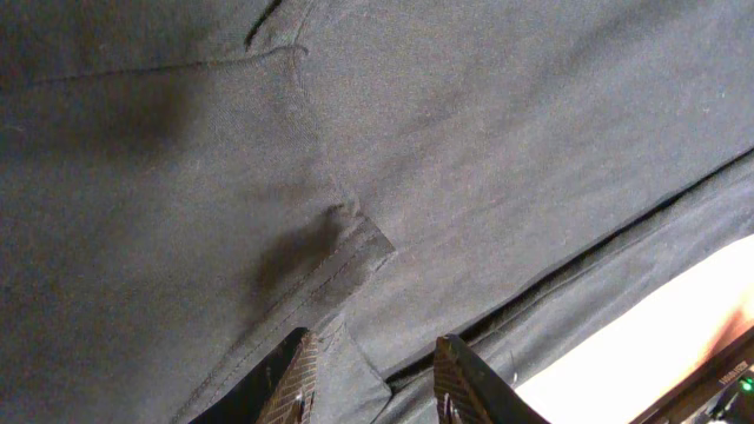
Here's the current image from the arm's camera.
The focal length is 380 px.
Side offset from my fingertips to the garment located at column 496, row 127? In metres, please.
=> Right: 0.055 m
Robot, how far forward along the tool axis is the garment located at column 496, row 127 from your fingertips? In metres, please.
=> Approx. 0.104 m
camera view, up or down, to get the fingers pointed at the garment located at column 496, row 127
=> Up
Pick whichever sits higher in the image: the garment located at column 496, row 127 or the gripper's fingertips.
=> The garment located at column 496, row 127
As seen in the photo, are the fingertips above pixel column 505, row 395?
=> Yes
